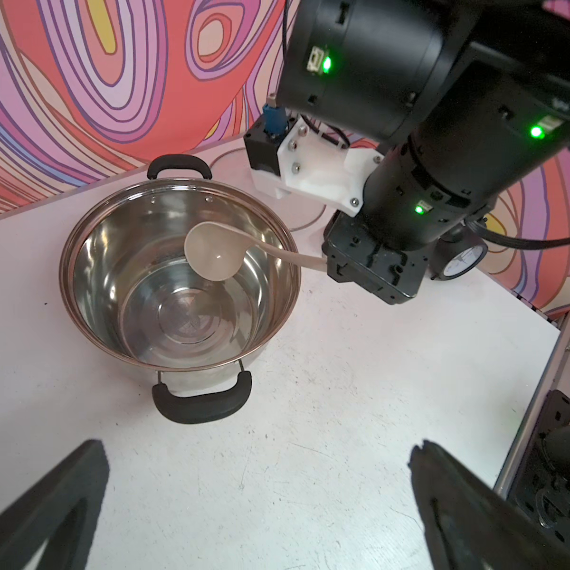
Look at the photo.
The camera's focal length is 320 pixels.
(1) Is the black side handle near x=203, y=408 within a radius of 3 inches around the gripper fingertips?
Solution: No
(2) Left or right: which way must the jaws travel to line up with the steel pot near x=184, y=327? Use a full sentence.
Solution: With the gripper as reference, the steel pot near x=184, y=327 sits to the left.
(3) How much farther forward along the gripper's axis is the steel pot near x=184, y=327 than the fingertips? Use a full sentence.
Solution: Measured along the approach axis, the fingertips are short of the steel pot near x=184, y=327 by 29.9 centimetres.
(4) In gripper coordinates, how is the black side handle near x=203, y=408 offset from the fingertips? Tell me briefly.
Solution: It's 4.7 centimetres left, 11.8 centimetres down and 12.6 centimetres forward.
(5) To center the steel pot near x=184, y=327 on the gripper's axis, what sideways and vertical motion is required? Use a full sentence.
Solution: It's 10.4 centimetres left and 16.3 centimetres down in the gripper's frame.
